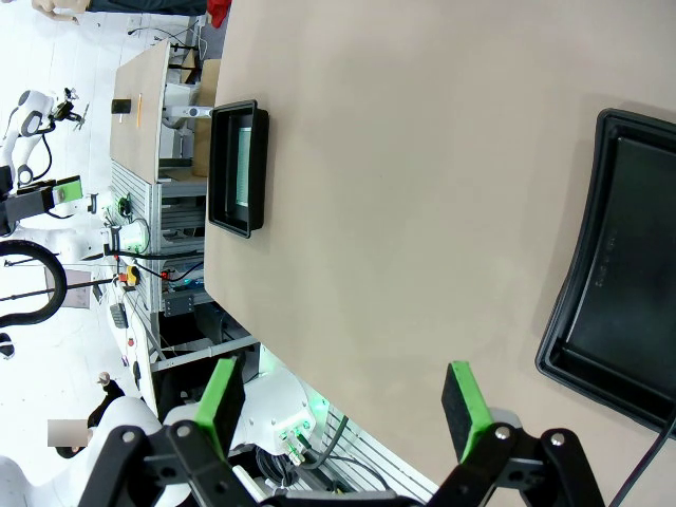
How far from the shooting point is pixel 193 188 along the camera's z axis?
159.0cm

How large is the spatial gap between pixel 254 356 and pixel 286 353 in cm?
208.0

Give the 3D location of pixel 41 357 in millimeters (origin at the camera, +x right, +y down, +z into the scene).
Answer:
(-2541, 809, 2450)

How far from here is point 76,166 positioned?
2.37 metres

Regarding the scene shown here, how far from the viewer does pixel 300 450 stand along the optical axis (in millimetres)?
724

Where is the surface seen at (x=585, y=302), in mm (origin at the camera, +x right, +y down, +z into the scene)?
(183, 29, 237)

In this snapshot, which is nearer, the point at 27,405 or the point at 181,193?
the point at 181,193

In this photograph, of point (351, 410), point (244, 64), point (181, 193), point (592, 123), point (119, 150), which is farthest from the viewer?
point (119, 150)

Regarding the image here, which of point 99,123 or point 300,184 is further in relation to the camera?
point 99,123

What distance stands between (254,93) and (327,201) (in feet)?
0.76

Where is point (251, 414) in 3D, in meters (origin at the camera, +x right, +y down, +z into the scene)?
(-0.166, 0.290, 0.672)

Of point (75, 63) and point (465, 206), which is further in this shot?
point (75, 63)

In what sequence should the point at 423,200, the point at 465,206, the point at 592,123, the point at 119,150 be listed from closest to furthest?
the point at 592,123 → the point at 465,206 → the point at 423,200 → the point at 119,150

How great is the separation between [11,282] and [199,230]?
1.64 m

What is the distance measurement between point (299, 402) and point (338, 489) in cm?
20.8

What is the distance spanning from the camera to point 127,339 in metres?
1.90

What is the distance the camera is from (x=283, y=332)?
1.734ft

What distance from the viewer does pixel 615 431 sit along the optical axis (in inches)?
8.69

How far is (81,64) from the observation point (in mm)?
2137

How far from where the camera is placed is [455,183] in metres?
0.31

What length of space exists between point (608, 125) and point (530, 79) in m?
0.08

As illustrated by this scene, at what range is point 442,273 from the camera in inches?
13.06

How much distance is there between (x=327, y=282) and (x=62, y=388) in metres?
3.48
